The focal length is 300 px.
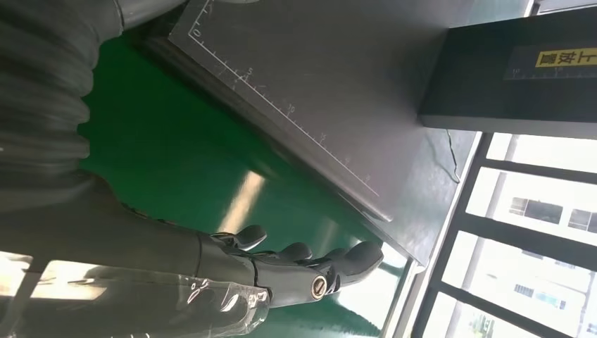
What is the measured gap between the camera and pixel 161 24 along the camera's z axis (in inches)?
6.86

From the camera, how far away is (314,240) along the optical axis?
1.220 ft

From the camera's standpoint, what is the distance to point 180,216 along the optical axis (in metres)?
0.236
